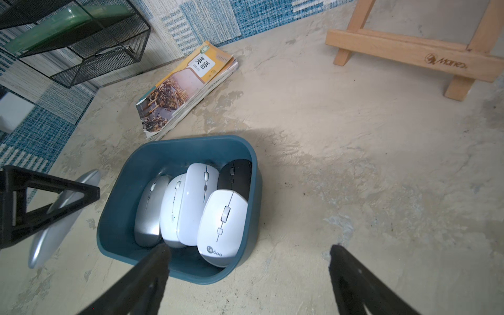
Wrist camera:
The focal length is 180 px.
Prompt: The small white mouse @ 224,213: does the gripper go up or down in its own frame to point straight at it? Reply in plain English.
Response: To aim directly at the small white mouse @ 224,213, the end effector must shift, in its own frame, down.

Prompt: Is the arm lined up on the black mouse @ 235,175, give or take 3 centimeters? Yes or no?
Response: No.

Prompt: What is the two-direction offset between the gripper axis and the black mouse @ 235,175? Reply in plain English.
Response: In the tool frame, pointing the fingers straight at the black mouse @ 235,175 calls for a shift of 2.2 centimeters to the left and 5.3 centimeters down.

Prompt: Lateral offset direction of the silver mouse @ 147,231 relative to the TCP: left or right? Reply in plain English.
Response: Relative to the end effector, the silver mouse @ 147,231 falls on the left.

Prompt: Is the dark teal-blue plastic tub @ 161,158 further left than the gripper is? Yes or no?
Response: Yes.

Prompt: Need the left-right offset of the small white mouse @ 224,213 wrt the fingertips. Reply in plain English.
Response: With respect to the gripper tips, the lateral displacement of the small white mouse @ 224,213 is 3.0 centimeters to the left.

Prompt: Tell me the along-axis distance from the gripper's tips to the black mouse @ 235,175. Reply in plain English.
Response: Ignoring sideways offset, the black mouse @ 235,175 is ahead of the fingertips along the gripper's pointing direction by 16.0 centimeters.

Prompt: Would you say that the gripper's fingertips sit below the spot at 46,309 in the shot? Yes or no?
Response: No.

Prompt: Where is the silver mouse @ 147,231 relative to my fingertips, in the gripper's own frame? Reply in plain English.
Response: In the end effector's own frame, reaching the silver mouse @ 147,231 takes a move of 16.5 centimeters to the left, 14.1 centimeters down and 14.1 centimeters forward.

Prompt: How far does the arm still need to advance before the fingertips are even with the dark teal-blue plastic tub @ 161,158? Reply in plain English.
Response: Along the tool axis, the dark teal-blue plastic tub @ 161,158 sits beyond the tool tip by 23.3 centimeters.

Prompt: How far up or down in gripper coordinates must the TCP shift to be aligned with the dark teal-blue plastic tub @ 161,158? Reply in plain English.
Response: The up/down offset of the dark teal-blue plastic tub @ 161,158 from the tool axis, in the end effector's frame, is 6.5 centimeters down.

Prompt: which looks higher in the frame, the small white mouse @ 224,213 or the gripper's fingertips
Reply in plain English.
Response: The small white mouse @ 224,213 is higher in the frame.

